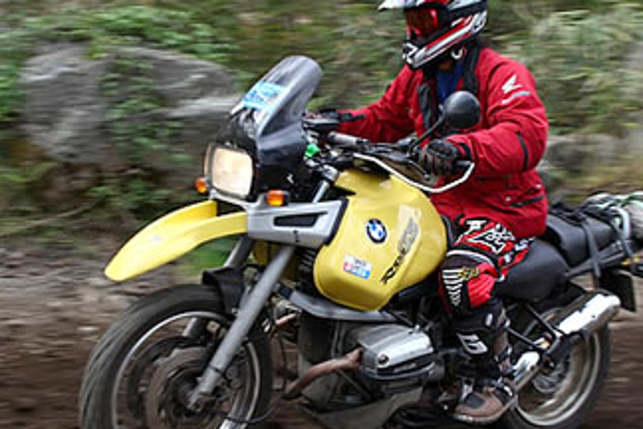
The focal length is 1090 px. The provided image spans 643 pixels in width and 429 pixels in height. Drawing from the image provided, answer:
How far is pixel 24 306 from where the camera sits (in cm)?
615

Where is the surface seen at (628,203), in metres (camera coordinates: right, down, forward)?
(1.46, -0.05, 5.23)

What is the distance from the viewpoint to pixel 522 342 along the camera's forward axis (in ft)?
15.9

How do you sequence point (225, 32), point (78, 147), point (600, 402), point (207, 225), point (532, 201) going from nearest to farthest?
point (207, 225) < point (532, 201) < point (600, 402) < point (78, 147) < point (225, 32)

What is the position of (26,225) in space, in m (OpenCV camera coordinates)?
(-1.90, 0.07, 7.01)

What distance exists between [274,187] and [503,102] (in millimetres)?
1016

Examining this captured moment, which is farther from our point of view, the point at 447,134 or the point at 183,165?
the point at 183,165

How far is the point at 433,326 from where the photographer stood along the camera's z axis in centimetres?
462

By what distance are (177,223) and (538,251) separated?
1.68 meters

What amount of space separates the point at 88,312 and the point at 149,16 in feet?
7.60

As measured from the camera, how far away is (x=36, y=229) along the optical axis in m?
7.06

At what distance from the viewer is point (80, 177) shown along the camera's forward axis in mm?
7138

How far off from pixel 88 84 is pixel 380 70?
7.97ft

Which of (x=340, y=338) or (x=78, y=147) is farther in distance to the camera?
(x=78, y=147)

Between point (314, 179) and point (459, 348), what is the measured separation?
100 centimetres

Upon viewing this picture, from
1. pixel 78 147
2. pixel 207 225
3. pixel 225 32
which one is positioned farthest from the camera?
pixel 225 32

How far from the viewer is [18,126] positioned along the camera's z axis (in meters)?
7.23

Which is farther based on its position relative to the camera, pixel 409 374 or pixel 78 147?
pixel 78 147

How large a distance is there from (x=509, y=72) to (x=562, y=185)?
4.14m

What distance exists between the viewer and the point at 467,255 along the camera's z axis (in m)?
4.45

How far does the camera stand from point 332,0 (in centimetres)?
873

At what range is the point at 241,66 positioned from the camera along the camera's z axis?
811cm

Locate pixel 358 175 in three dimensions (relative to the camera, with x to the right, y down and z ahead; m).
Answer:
(0.15, -0.15, 4.37)
